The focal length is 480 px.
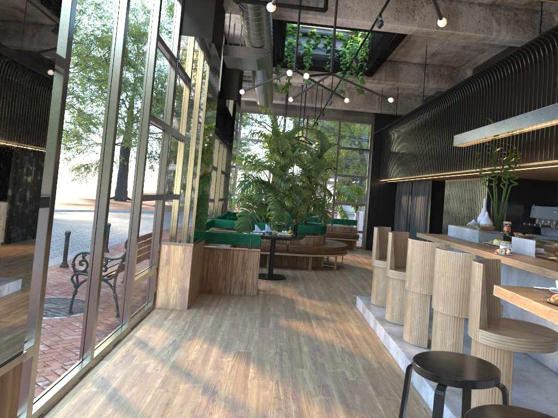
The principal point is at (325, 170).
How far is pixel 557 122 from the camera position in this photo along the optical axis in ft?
14.7

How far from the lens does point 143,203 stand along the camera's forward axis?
16.5 feet

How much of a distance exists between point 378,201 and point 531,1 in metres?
8.14

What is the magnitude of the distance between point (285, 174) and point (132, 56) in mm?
6776

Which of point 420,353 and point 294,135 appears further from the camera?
point 294,135

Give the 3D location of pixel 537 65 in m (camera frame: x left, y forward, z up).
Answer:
(-2.61, 5.95, 1.30)

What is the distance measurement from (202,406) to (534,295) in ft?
7.37

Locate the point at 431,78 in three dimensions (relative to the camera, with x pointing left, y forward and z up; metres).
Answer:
(-2.27, 10.34, 1.96)

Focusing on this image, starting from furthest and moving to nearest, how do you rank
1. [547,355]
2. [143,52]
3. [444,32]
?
[444,32] → [143,52] → [547,355]

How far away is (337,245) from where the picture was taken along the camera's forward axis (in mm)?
10072

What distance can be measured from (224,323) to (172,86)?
280cm

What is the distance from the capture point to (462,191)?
9.24 metres

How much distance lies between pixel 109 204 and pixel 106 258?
461mm

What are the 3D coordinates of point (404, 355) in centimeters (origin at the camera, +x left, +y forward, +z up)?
(-69, 421, -161)

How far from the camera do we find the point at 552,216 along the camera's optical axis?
7.44 meters

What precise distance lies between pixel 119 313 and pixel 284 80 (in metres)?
9.16

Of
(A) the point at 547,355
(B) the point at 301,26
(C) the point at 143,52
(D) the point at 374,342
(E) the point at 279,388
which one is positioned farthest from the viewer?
(B) the point at 301,26

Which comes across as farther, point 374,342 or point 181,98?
point 181,98

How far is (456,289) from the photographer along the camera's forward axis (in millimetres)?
3664

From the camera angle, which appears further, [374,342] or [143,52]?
[374,342]

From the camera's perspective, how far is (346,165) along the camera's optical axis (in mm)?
14352

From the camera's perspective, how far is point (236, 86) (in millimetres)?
9883

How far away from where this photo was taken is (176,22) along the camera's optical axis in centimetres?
580
